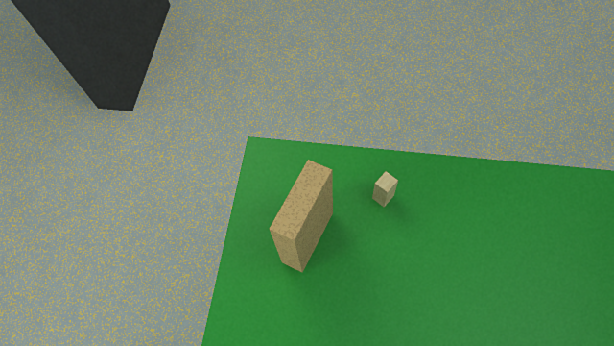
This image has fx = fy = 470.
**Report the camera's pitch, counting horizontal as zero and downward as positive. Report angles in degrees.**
64

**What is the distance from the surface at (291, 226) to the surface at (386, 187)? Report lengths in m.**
0.227

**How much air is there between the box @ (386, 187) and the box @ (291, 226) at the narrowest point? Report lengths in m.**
0.082

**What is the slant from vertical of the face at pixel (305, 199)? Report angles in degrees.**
90

